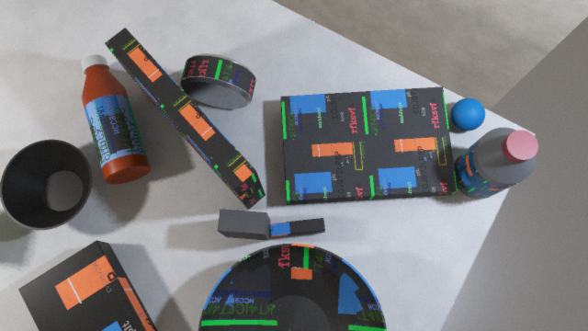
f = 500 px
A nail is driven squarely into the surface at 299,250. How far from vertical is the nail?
Roughly 64°
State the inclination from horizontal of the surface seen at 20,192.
Roughly 57°
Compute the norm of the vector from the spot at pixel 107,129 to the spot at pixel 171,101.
Roughly 0.121 metres
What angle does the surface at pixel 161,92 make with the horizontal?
Roughly 0°
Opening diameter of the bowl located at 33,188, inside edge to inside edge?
Roughly 0.099 metres
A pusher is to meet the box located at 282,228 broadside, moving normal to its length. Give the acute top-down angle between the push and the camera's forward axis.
Roughly 6°
